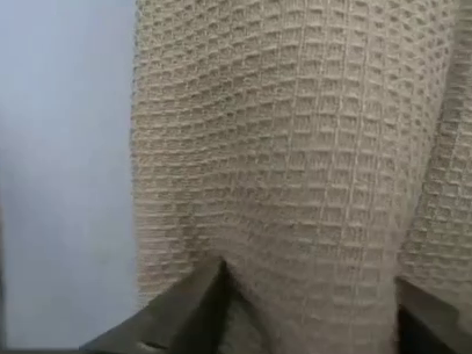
The straight-line distance between the gripper tips and the towel at [306, 334] is 1.2 in.
